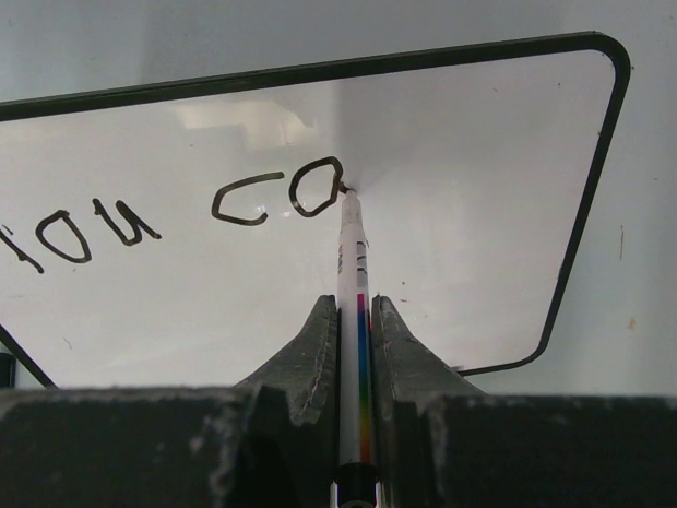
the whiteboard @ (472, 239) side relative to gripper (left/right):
right
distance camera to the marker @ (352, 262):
16 centimetres
